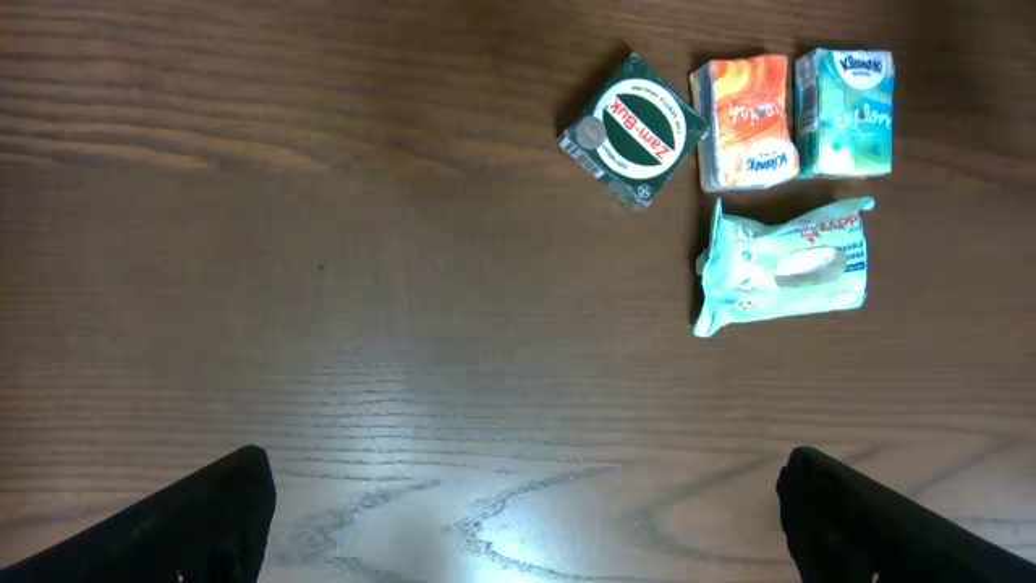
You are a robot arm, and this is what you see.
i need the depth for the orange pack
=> I'd say 29.9cm.
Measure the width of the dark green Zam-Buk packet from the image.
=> I'd put it at 6.0cm.
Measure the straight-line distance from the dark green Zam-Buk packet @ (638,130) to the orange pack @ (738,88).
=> Around 6.3cm.
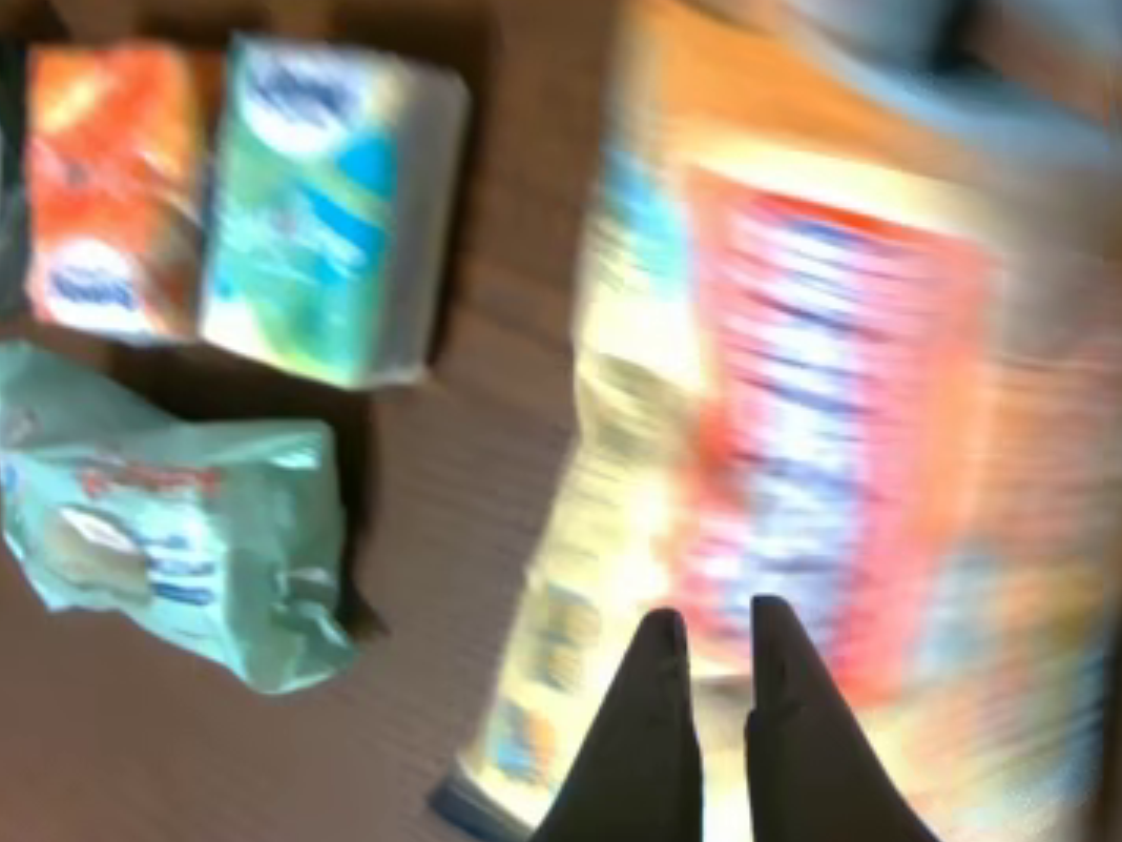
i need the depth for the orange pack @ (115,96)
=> I'd say 25.5cm.
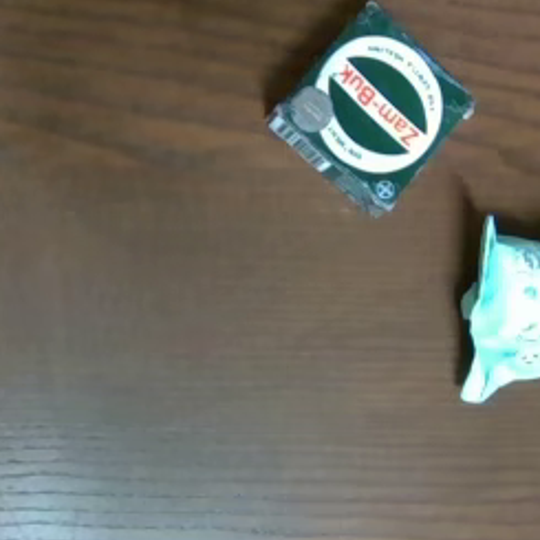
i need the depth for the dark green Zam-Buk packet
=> I'd say 29.7cm.
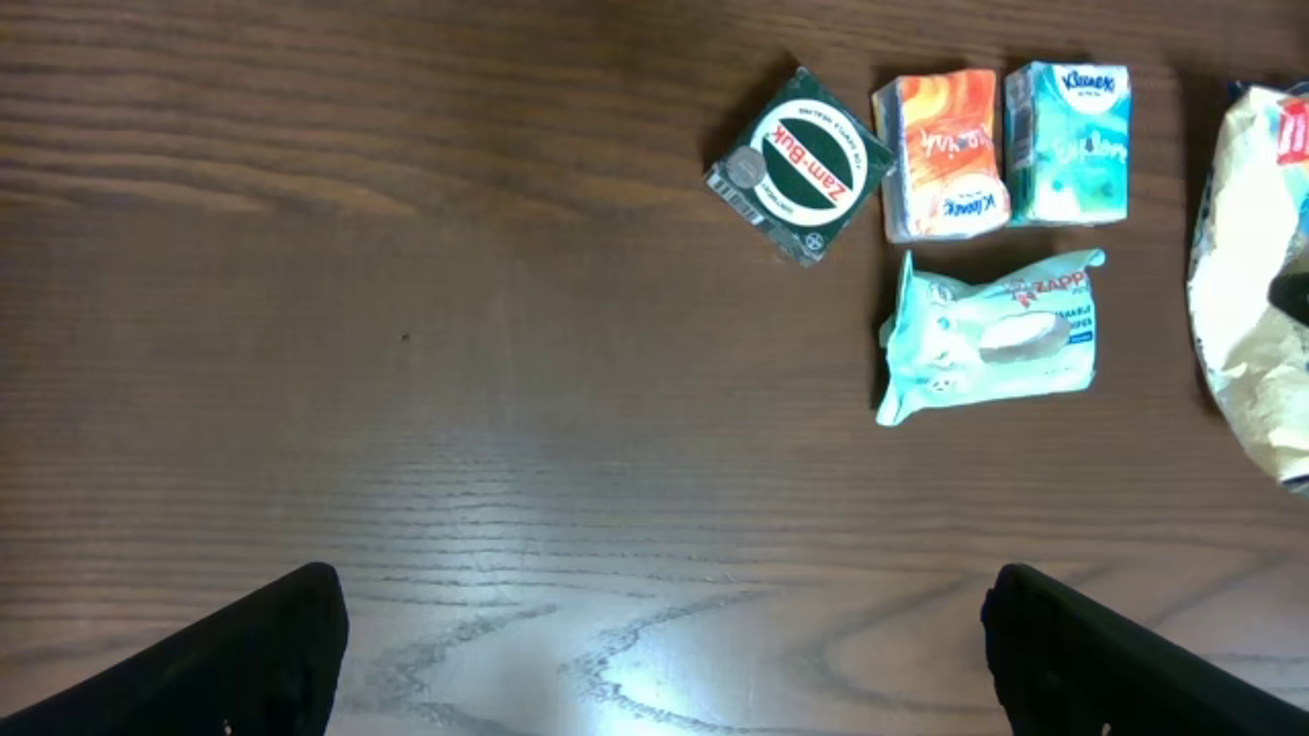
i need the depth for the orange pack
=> I'd say 29.9cm.
